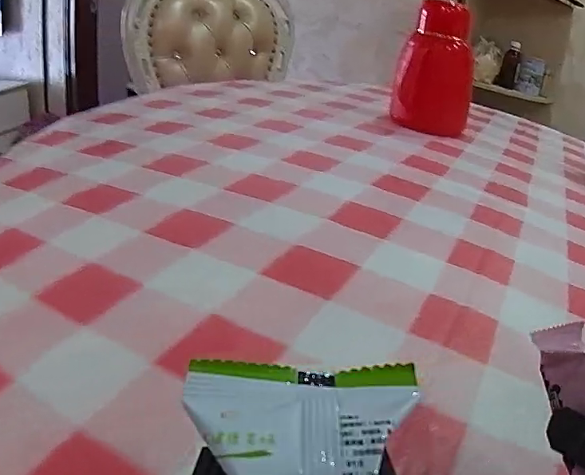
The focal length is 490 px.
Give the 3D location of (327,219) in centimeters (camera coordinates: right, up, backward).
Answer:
(3.2, 1.7, -44.6)

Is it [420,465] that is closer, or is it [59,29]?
[420,465]

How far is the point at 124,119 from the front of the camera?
71.5 centimetres

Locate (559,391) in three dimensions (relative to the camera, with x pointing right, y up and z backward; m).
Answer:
(0.115, -0.061, -0.180)

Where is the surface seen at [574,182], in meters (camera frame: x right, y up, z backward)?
(0.457, 0.111, -0.714)

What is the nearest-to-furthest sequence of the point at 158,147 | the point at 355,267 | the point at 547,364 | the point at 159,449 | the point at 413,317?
the point at 547,364 < the point at 159,449 < the point at 413,317 < the point at 355,267 < the point at 158,147

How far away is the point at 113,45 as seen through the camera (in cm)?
262.3

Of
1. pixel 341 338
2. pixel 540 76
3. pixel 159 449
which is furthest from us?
pixel 540 76

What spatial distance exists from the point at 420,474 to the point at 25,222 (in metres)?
0.378

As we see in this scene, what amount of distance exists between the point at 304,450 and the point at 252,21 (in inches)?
59.21

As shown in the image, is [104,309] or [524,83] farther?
[524,83]

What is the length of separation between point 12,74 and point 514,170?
10.861 ft

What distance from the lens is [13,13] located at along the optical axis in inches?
104.27

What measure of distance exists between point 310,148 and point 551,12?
4.274ft

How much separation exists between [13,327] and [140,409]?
0.115m

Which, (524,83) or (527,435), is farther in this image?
(524,83)

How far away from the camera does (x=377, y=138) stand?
2.367ft

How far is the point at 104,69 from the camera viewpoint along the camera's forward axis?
8.625 feet

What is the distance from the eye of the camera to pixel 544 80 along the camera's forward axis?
1465 mm

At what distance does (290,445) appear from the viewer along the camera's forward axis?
0.335ft

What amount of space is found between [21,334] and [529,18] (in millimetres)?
1690

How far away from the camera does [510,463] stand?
21.6 centimetres

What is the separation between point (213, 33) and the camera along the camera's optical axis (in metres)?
1.344
